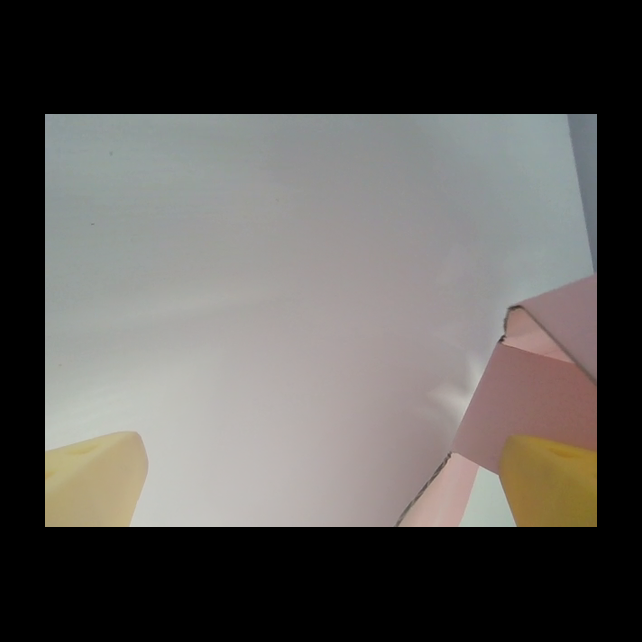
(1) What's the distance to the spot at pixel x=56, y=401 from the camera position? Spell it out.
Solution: Twelve centimetres.
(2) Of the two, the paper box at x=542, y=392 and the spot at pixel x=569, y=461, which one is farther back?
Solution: The paper box at x=542, y=392.
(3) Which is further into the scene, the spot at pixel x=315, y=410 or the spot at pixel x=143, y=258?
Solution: The spot at pixel x=315, y=410.
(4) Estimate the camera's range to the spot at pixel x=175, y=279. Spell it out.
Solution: Fifteen centimetres.
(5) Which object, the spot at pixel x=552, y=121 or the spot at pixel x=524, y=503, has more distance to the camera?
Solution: The spot at pixel x=552, y=121.
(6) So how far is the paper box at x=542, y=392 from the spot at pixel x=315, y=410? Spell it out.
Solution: Eleven centimetres.
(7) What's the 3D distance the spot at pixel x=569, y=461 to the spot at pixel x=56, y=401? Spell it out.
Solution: Fifteen centimetres.
